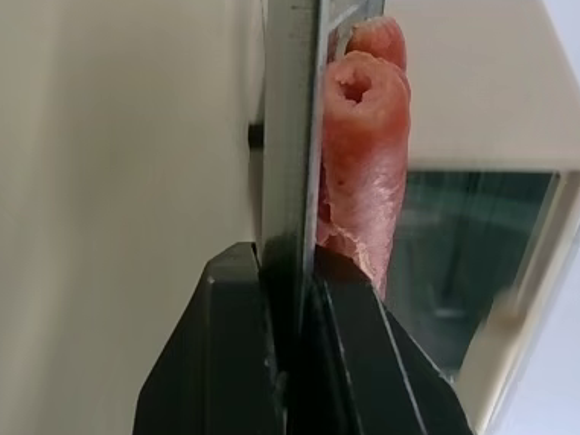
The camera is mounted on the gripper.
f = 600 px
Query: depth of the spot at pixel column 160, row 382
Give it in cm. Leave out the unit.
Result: 6.5
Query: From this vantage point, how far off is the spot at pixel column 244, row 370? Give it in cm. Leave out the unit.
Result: 6.3
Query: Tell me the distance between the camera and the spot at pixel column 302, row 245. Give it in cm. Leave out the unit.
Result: 7.4
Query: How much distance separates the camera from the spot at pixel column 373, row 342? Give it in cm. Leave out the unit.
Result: 6.7
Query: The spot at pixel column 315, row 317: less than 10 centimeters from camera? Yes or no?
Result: Yes.
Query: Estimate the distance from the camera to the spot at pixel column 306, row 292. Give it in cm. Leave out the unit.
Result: 7.5
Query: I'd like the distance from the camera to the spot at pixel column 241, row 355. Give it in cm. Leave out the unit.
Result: 6.4
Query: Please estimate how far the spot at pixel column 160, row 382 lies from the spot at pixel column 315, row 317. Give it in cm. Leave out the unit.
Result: 1.9
